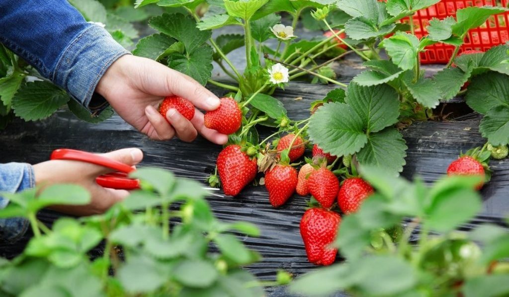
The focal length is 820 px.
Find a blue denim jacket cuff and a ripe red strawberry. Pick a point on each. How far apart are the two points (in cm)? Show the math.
Blue denim jacket cuff: at (87, 64), depth ≈ 88.9 cm
Ripe red strawberry: at (319, 235), depth ≈ 76.4 cm
Gap in the image plane ≈ 29.6 cm
Depth gap = 88.9 - 76.4 = 12.5 cm
Distance = √(gap in the image plane² + depth gap²) = √(29.6² + 12.5²) = 32.1 cm
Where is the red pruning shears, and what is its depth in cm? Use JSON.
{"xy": [107, 162], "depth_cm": 74.1}
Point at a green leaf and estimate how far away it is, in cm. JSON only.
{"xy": [181, 29], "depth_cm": 92.6}
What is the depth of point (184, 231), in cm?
56.3
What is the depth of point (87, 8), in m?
1.095
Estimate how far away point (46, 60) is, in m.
0.905
